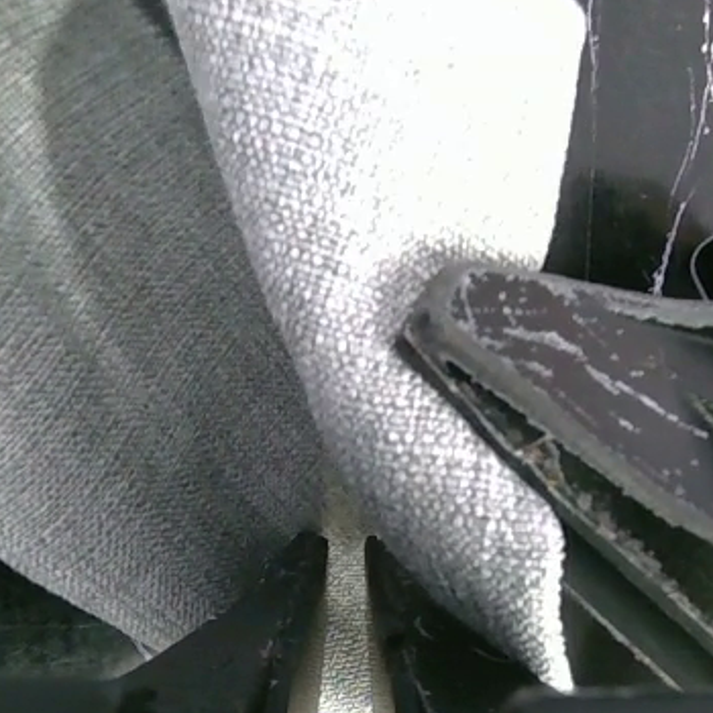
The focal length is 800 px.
**What is the separation between the fingertips and the cloth at (66, 263)? In centimeters, please. Just the number.**
7.0

